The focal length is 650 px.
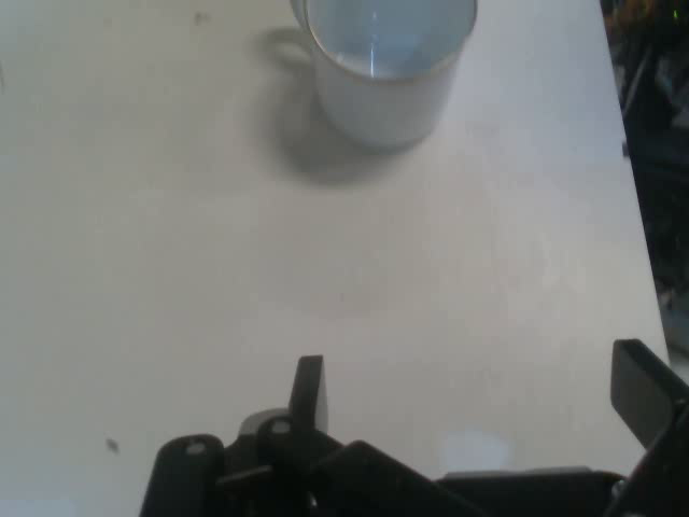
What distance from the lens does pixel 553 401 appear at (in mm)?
411

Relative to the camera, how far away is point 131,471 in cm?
39.9

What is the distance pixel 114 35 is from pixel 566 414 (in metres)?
0.422

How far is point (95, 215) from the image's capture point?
452mm

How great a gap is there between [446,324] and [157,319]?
189 mm

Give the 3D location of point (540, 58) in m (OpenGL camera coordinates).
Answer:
(0.146, 0.149, -0.490)

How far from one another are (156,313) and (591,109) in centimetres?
33.9

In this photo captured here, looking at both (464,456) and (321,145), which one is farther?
(321,145)

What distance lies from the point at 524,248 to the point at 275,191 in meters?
0.177

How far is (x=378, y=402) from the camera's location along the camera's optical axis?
1.349 ft

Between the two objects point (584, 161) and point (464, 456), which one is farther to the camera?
point (584, 161)

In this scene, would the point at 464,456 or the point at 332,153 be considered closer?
the point at 464,456

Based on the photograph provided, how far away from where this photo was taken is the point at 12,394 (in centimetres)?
41.5

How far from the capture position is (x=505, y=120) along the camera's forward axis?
474 mm

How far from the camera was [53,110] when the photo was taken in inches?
18.85

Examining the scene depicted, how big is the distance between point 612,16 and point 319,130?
1.478 feet

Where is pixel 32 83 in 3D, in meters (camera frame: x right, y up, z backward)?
(-0.231, 0.129, -0.486)

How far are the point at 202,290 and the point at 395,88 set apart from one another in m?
0.181

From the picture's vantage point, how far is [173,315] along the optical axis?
1.410ft

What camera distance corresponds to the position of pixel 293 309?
1.412 feet

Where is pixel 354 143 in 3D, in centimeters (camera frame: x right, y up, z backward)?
(0.6, 8.2, -46.8)
